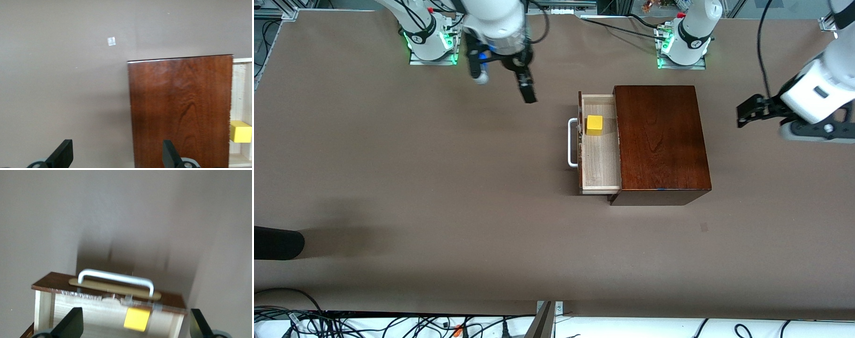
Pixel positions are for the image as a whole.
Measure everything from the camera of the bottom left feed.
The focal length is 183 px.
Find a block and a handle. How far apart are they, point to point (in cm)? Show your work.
Block: pixel (137, 319), depth ~ 41.1 cm
Handle: pixel (116, 277), depth ~ 39.9 cm
Gap across the image ~ 10.7 cm
Depth gap = 41.1 - 39.9 = 1.2 cm
Straight-line distance = sqrt(gap across the image**2 + depth gap**2) = sqrt(10.7**2 + 1.2**2) = 10.8 cm
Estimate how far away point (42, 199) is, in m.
0.496
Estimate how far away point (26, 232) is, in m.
0.521
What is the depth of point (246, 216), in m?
0.508
